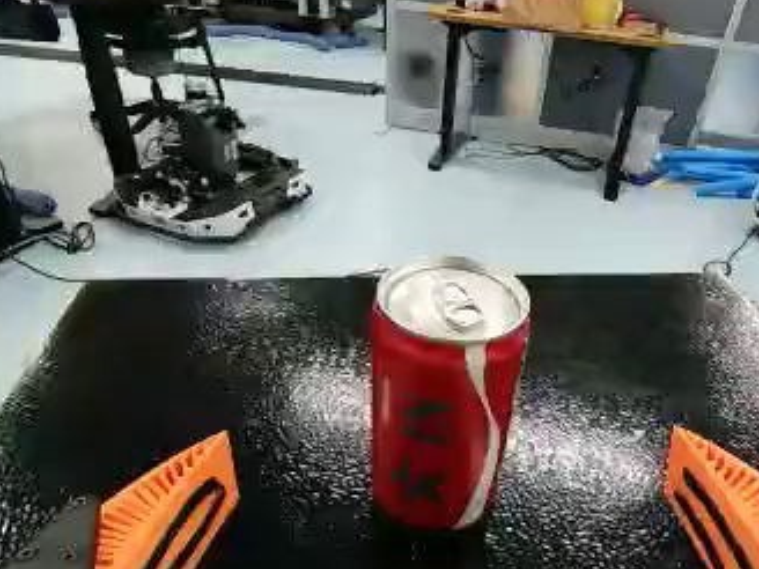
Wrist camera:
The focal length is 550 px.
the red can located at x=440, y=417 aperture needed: 5 cm
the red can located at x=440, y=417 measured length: 11 cm
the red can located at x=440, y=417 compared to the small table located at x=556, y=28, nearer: The red can
